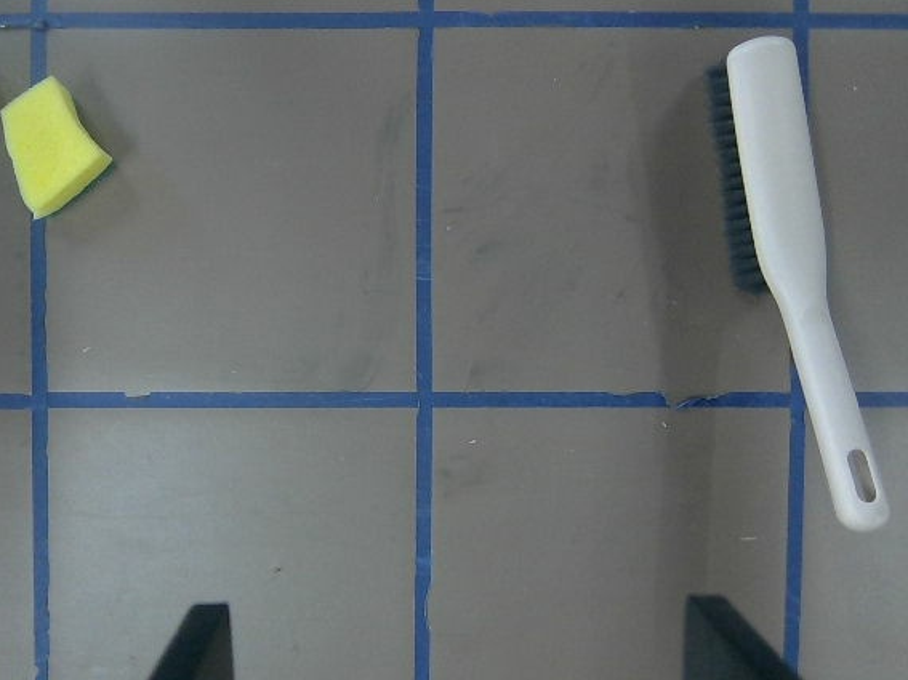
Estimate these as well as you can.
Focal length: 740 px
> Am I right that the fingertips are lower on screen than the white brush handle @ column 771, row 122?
Yes.
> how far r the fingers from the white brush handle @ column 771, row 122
Estimated at 0.369m.
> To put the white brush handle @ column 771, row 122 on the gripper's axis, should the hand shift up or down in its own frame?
Move up.
